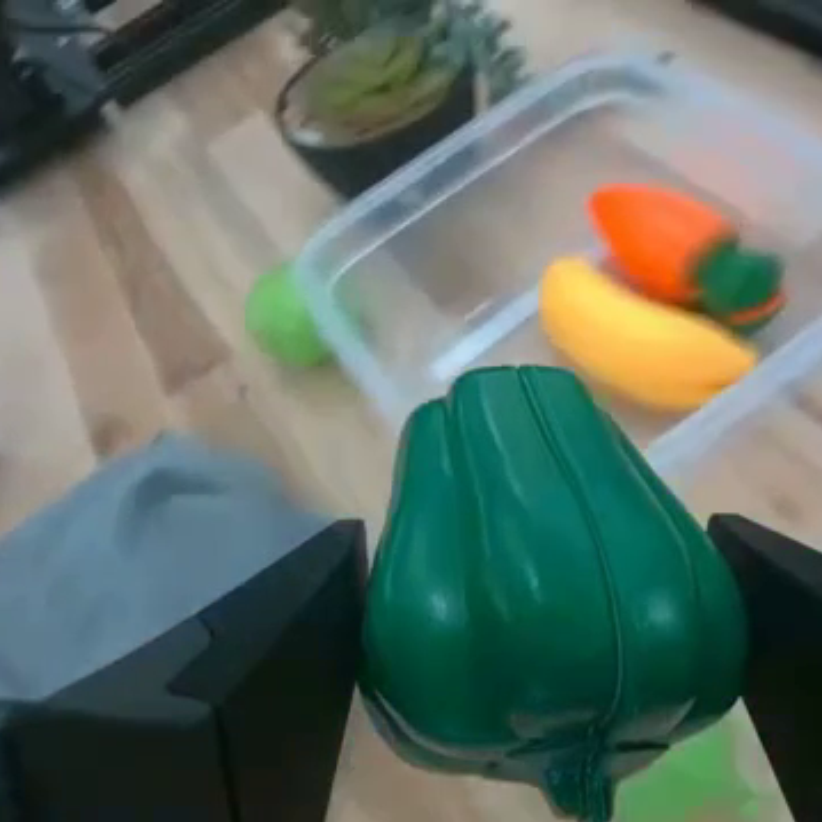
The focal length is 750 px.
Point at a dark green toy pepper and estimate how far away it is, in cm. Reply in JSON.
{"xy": [548, 601], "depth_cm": 8.0}
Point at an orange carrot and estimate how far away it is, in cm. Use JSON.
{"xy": [676, 243], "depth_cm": 28.0}
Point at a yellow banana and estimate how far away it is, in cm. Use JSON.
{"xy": [639, 340], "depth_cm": 26.5}
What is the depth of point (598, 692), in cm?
7.7
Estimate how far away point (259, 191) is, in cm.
43.9
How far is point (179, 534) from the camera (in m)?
0.26
